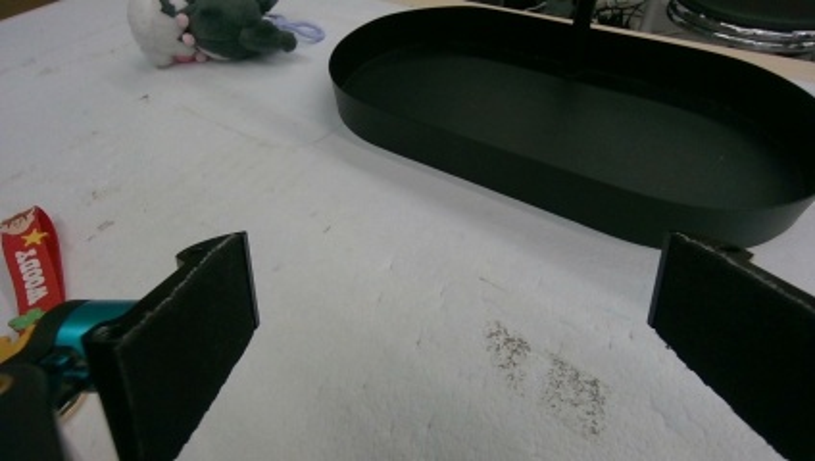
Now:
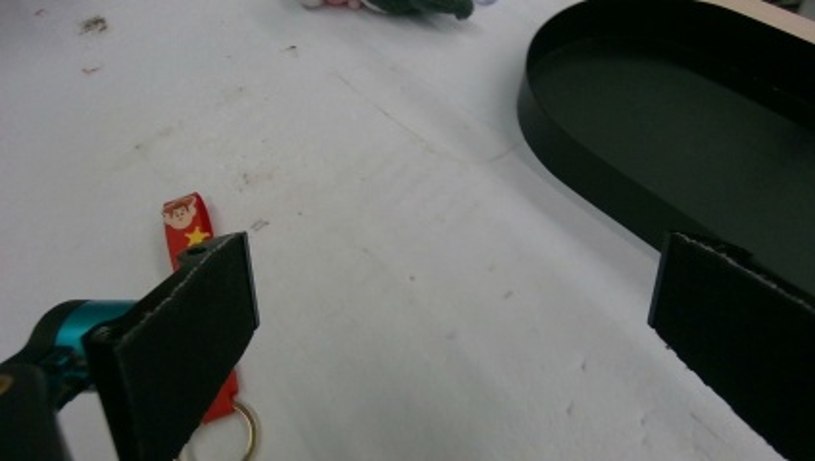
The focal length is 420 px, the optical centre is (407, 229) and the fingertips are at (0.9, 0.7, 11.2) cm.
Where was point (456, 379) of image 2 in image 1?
[280, 298]
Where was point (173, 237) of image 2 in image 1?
[10, 241]
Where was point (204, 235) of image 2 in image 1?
[42, 235]
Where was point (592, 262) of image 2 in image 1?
[398, 192]
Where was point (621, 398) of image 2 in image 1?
[423, 280]
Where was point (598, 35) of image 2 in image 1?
[399, 47]
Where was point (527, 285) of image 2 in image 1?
[343, 219]
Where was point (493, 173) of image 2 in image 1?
[316, 150]
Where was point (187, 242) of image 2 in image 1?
[23, 243]
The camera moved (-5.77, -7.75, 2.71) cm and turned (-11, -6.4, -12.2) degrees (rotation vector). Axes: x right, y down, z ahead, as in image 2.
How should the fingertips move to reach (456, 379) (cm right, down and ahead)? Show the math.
In image 1: (280, 298)
Lens distortion: small
Without the rotation = (280, 298) rotated by (11, 6.4, 12.2) degrees = (327, 194)
Shift in y = 194 − 379 = -185 px
Pixels from centre = 194 − 229 = -35 px
Depth = (focal length × move down − pixels from centre × move ahead) ÷ shift = (420 × (-7.75) − (-35) × 2.71) ÷ (-185) = (-3255 − (-94.85)) ÷ (-185) = -3160.15 ÷ (-185) = 17.1 cm
Right of the camera = (x − centre x) × depth ÷ focal length = (456 − 407) × 17.1 ÷ 420 = 2.0 cm
Down from the camera = (y − centre y) × depth ÷ focal length = (379 − 229) × 17.1 ÷ 420 = 6.1 cm
Offset = (right, down, depth) − fingertips = (2.0, 6.1, 17.1) − (0.9, 0.7, 11.2) = (1.1, 5.4, 5.9) cm
If I closed now, would that point be between the fingertips? no
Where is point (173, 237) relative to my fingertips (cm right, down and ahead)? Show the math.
In image 1: (10, 241)
Lens distortion: small
Without the rotation = (10, 241) rotated by (11, 6.4, 12.2) degrees = (94, 88)
Shift in y = 88 − 237 = -149 px
Pixels from centre = 88 − 229 = -141 px
Depth = (focal length × move down − pixels from centre × move ahead) ÷ shift = (420 × (-7.75) − (-141) × 2.71) ÷ (-149) = (-3255 − (-382.11)) ÷ (-149) = -2872.89 ÷ (-149) = 19.3 cm
Right of the camera = (x − centre x) × depth ÷ focal length = (173 − 407) × 19.3 ÷ 420 = -10.8 cm
Down from the camera = (y − centre y) × depth ÷ focal length = (237 − 229) × 19.3 ÷ 420 = 0.4 cm
Offset = (right, down, depth) − fingertips = (-10.8, 0.4, 19.3) − (0.9, 0.7, 11.2) = (-11.7, -0.3, 8.1) cm
If I closed now, would that point be between the fingertips? no
